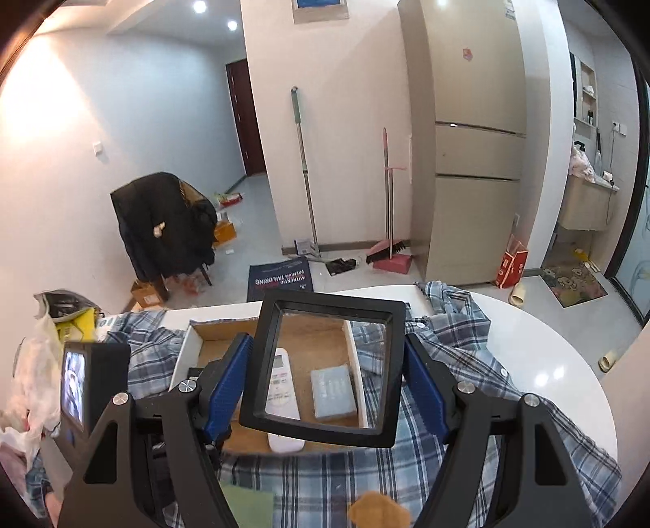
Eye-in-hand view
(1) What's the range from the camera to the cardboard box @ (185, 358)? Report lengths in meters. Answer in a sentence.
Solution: The distance from the camera to the cardboard box @ (185, 358) is 0.30m.
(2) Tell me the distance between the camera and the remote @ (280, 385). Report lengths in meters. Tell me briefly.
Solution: The distance between the lens and the remote @ (280, 385) is 0.28m.
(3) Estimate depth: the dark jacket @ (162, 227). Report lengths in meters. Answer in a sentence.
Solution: The z-distance from the camera to the dark jacket @ (162, 227) is 1.18m.
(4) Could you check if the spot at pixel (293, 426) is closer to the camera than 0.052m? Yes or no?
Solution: No
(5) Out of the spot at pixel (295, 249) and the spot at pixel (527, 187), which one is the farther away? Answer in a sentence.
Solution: In terms of distance to the camera, between the spot at pixel (295, 249) and the spot at pixel (527, 187) the larger belongs to the spot at pixel (295, 249).
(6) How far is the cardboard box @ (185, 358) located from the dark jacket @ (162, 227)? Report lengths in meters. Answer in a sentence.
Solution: The distance separating the cardboard box @ (185, 358) and the dark jacket @ (162, 227) is roughly 1.20m.
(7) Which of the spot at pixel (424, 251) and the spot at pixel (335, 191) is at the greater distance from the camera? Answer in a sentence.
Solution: Of the spot at pixel (424, 251) and the spot at pixel (335, 191), the one with the larger depth is the spot at pixel (335, 191).
